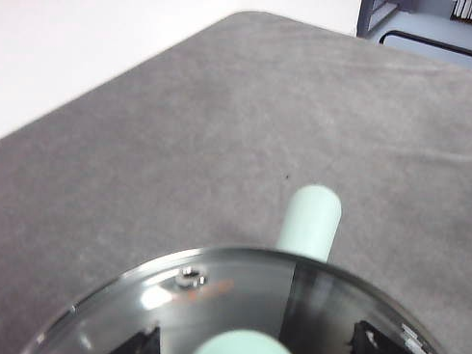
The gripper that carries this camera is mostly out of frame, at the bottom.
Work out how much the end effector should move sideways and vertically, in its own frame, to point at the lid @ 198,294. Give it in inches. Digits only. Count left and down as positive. (+1.0, +0.9)
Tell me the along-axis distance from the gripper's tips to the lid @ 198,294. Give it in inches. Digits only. 2.6
